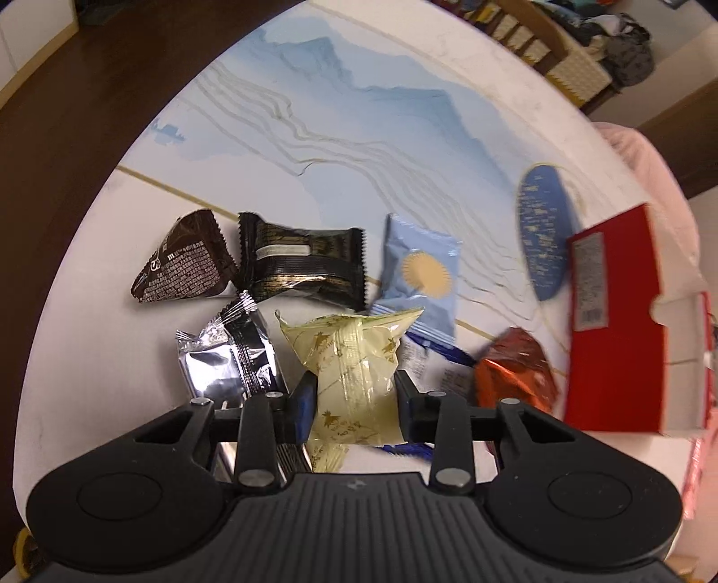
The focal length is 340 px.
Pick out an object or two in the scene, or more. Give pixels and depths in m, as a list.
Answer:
- pale yellow packet (353,358): 0.135 m

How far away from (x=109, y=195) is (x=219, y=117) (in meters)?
0.100

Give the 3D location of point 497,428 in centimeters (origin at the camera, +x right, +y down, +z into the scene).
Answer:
(4.3, 3.9, 9.0)

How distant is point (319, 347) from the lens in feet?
0.448

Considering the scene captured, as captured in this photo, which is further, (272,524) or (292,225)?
(292,225)

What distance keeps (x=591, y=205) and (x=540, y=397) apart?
33.1cm

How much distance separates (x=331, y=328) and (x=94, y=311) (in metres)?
0.149

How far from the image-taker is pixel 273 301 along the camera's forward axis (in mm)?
199

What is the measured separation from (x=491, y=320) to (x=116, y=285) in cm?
26.9

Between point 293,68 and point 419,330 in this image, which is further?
point 293,68

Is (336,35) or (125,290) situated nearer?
(125,290)

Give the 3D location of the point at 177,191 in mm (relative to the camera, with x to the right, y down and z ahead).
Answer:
(-117, -71, 192)

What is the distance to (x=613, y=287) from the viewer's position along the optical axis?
0.245m

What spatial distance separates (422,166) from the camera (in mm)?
263

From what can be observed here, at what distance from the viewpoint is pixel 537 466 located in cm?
5.8

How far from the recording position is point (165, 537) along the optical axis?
0.128 ft

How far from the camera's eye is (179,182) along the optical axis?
0.194 m

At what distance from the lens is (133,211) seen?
17.9 cm
